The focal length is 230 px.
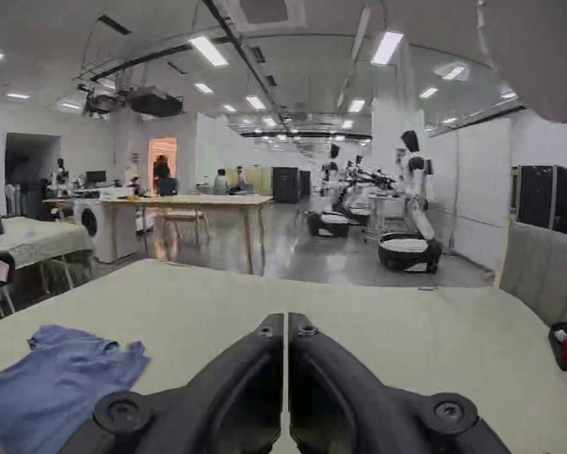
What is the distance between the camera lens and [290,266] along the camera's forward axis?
2578 millimetres

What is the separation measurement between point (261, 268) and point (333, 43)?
6.130 metres

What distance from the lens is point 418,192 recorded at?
2093 millimetres

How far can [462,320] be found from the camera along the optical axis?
2.145 ft

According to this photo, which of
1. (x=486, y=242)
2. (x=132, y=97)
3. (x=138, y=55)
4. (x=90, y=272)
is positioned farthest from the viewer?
(x=132, y=97)

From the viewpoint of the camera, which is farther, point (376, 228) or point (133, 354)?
point (376, 228)

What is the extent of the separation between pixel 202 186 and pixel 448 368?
23.874ft

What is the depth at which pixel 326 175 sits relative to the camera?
3.746m

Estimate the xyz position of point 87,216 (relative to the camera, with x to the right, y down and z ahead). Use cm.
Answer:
(-228.5, -9.4, 211.1)

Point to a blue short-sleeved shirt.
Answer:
[62,380]

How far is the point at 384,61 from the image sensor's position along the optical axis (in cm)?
349.9

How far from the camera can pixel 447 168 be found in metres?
2.859

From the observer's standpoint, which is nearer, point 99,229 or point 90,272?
point 90,272

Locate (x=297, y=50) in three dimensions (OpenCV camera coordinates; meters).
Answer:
(0.389, -5.075, 5.460)

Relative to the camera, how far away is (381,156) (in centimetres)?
534.1

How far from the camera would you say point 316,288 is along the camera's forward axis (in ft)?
3.345

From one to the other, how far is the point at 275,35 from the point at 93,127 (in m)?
6.154

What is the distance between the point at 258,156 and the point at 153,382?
8302 millimetres
